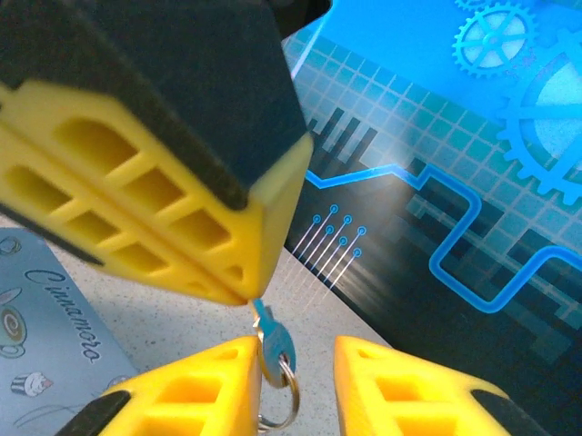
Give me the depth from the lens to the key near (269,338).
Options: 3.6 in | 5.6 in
3.6 in

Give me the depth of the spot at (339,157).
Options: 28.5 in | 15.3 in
28.5 in

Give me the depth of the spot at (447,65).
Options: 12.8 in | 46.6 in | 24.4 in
24.4 in

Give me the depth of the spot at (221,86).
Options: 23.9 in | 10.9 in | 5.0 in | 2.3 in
2.3 in

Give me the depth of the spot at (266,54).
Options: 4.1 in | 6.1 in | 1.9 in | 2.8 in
2.8 in

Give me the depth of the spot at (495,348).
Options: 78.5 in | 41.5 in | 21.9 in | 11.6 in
21.9 in

